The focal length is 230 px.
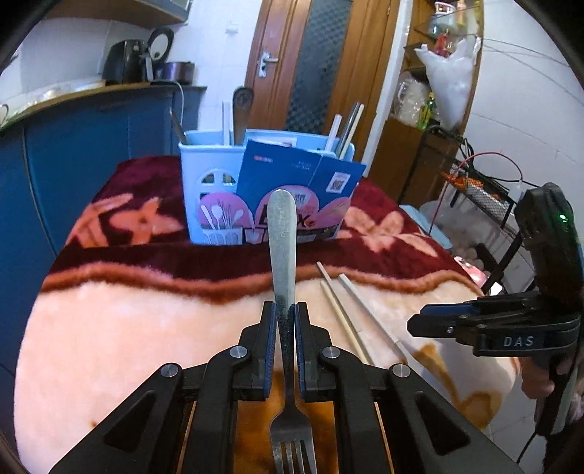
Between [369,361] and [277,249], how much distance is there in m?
0.115

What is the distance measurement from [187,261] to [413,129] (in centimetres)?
111.5

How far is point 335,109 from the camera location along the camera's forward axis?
1.224 m

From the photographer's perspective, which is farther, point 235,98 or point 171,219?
point 171,219

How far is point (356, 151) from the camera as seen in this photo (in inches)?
55.01

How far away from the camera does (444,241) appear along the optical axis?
47.9 cm

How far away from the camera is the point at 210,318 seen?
0.162 meters

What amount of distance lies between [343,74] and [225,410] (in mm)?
1578

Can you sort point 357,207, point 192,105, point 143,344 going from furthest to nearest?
point 192,105 → point 357,207 → point 143,344

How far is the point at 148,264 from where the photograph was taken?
189 mm

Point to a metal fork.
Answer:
(283, 262)

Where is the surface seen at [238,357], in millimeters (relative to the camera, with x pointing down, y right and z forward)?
(40, -18, 75)

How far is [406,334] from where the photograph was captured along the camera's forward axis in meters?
0.180

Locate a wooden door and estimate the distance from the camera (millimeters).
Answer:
(310, 65), 1040 millimeters

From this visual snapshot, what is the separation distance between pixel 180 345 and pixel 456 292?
1.059ft

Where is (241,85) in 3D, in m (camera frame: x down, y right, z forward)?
(-1.050, -0.292, 1.139)

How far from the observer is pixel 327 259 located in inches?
9.69

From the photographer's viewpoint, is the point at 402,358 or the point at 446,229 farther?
the point at 446,229

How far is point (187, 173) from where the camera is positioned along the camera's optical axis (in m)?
0.179
